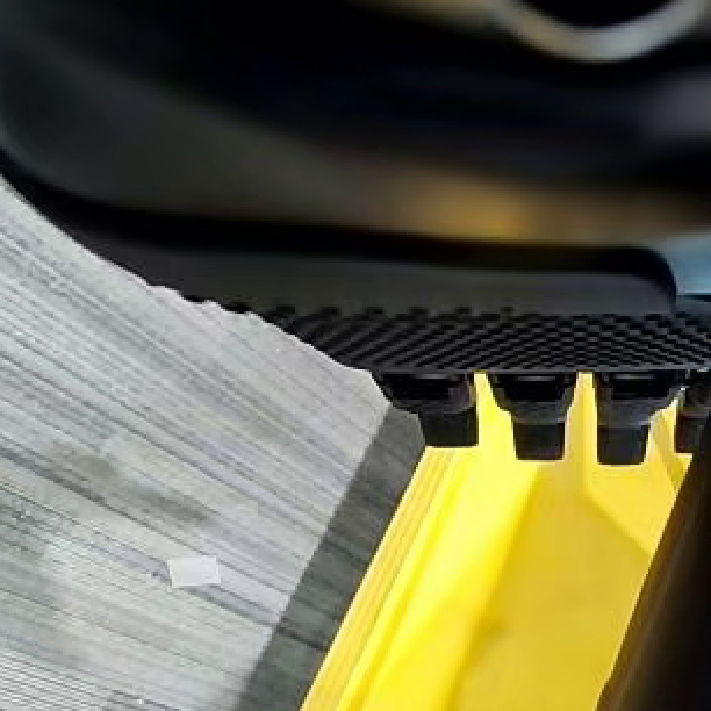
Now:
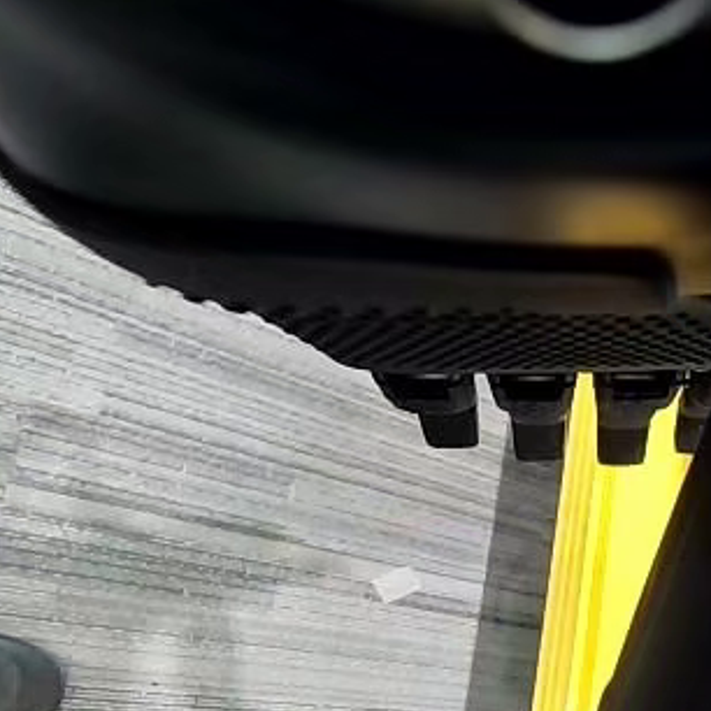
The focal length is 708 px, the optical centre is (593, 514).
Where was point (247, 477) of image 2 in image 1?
[60, 417]
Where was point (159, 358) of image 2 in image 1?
[5, 273]
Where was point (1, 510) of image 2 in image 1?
out of view
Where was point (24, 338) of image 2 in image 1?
out of view
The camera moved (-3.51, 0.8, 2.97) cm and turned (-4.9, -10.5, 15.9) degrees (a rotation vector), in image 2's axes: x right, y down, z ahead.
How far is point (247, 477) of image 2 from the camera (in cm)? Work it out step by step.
Match in image 1: (60, 417)
Lens distortion: small
Without the rotation = (60, 417) rotated by (4.9, 10.5, -15.9) degrees = (224, 488)
Disparity in x = 224 - 247 = -23 px
Pixels from centre = 224 - 593 = -369 px
Depth = (focal length * move right - pixels from centre * move ahead) / disparity = (708 * (-3.51) - (-369) * 2.97) / (-23) = (-2485.08 - (-1095.93)) / (-23) = -1389.15 / (-23) = 60.4 cm
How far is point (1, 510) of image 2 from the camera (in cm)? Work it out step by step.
Match in image 1: out of view, so can't triangulate
Depth ~ 51.3 cm
